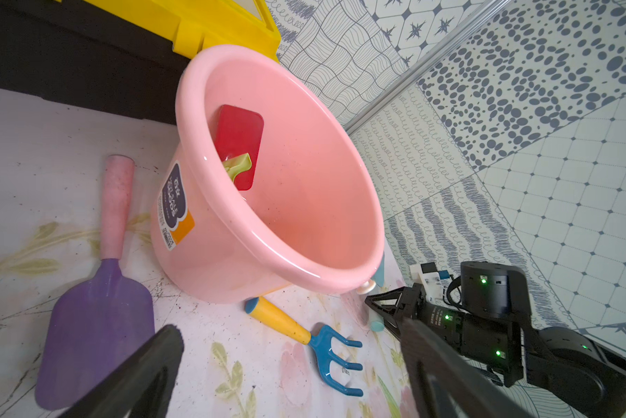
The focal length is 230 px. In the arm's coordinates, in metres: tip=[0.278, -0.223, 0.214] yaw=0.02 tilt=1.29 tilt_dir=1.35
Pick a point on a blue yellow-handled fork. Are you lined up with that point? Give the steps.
Blue yellow-handled fork: pixel (260, 308)
Where the gripper would land if lowered straight down: (151, 387)
Gap right in the image ≈ 0.091 m
Gap up in the image ≈ 0.077 m
Image right, in the arm's axes = (cos(yaw), sin(yaw)) = (cos(0.02), sin(0.02)) = (1.000, 0.020)
Image up, in the arm's axes = (-sin(yaw), cos(yaw)) = (-0.020, 1.000)
Move = gap right × image right + gap up × image up = 0.091 × (1.000, 0.020) + 0.077 × (-0.020, 1.000) = (0.089, 0.079) m
Goal = tip + move = (0.278, -0.223) + (0.089, 0.079) = (0.367, -0.144) m
Length of the move = √(0.089² + 0.079²) = 0.119 m
Lined up (within 0.02 m)? 0.119 ≥ 0.02, so no
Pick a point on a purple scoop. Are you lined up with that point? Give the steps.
Purple scoop: pixel (102, 321)
Where the gripper would land if lowered straight down: (151, 387)
Gap right in the image ≈ -0.057 m
Gap up in the image ≈ 0.039 m
Image right, in the arm's axes = (cos(yaw), sin(yaw)) = (cos(0.02), sin(0.02)) = (1.000, 0.020)
Image up, in the arm's axes = (-sin(yaw), cos(yaw)) = (-0.020, 1.000)
Move = gap right × image right + gap up × image up = -0.057 × (1.000, 0.020) + 0.039 × (-0.020, 1.000) = (-0.058, 0.038) m
Goal = tip + move = (0.278, -0.223) + (-0.058, 0.038) = (0.220, -0.185) m
Length of the move = √((-0.058)² + 0.038²) = 0.069 m
Lined up (within 0.02 m)? 0.069 ≥ 0.02, so no
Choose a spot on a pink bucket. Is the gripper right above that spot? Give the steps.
Pink bucket: pixel (214, 253)
Where the gripper would land if lowered straight down: (151, 387)
Gap right in the image ≈ -0.015 m, after correcting for the viewing angle (in raw pixels, the point is right of the landing spot)
Gap up in the image ≈ 0.064 m
Image right, in the arm's axes = (cos(yaw), sin(yaw)) = (cos(0.02), sin(0.02)) = (1.000, 0.020)
Image up, in the arm's axes = (-sin(yaw), cos(yaw)) = (-0.020, 1.000)
Move = gap right × image right + gap up × image up = -0.015 × (1.000, 0.020) + 0.064 × (-0.020, 1.000) = (-0.016, 0.064) m
Goal = tip + move = (0.278, -0.223) + (-0.016, 0.064) = (0.262, -0.159) m
Length of the move = √((-0.016)² + 0.064²) = 0.066 m
Lined up (within 0.02 m)? 0.066 ≥ 0.02, so no
